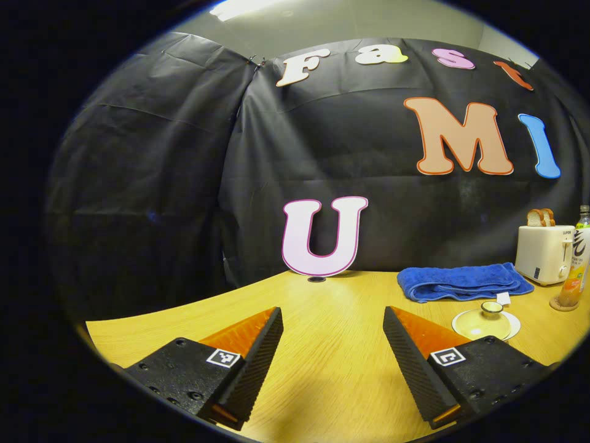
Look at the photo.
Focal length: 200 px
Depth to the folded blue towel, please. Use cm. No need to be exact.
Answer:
~30 cm
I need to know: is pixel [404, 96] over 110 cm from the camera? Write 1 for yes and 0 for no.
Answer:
0
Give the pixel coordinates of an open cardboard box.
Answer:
Not in the image
